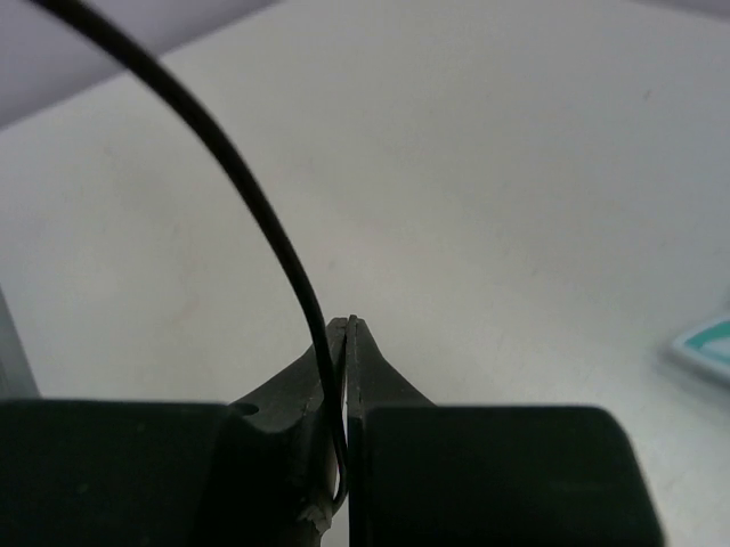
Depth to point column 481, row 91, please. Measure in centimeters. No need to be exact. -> About 46 centimeters
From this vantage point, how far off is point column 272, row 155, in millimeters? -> About 434 millimeters
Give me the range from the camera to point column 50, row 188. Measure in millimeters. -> About 450 millimeters
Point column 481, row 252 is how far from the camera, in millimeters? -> About 327 millimeters
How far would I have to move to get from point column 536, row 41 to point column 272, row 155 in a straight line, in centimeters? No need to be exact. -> About 34 centimeters
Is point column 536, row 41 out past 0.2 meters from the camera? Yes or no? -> Yes
